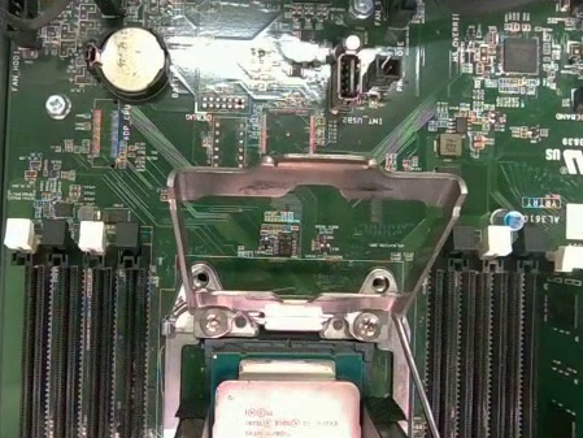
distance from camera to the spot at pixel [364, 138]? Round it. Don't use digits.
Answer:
seven inches
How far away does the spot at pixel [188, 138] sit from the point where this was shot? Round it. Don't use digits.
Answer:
six inches
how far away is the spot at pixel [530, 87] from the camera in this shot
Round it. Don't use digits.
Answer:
seven inches
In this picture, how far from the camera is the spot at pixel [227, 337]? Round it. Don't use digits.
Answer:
six inches
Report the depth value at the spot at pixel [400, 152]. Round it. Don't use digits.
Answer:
seven inches
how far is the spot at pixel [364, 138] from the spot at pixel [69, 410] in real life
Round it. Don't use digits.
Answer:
five inches
